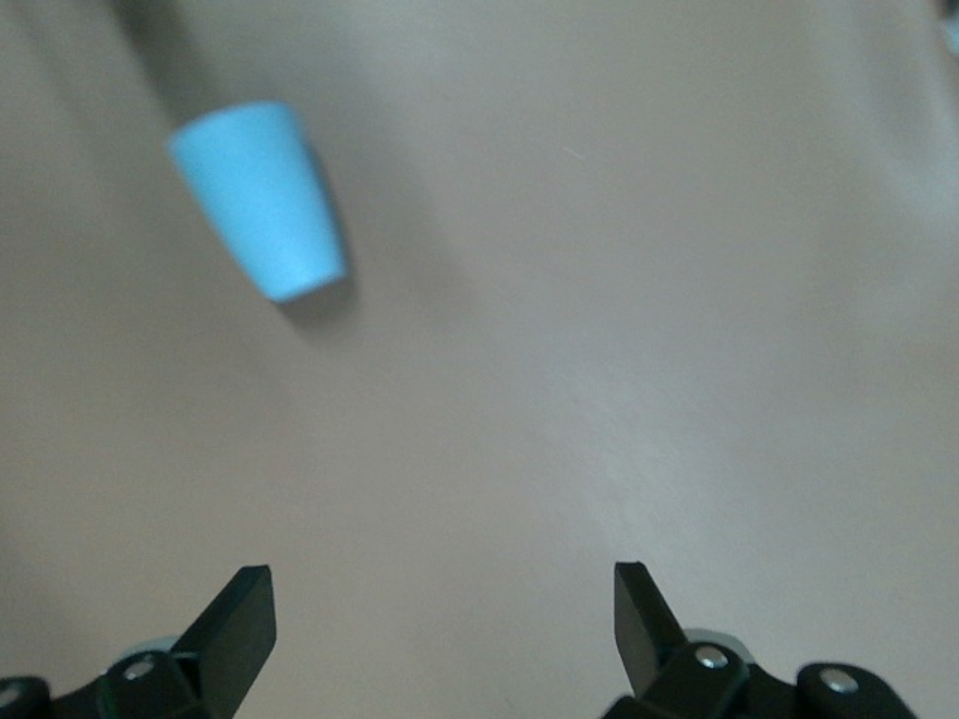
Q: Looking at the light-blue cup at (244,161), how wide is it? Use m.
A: 0.070
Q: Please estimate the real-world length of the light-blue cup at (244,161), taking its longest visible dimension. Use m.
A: 0.110
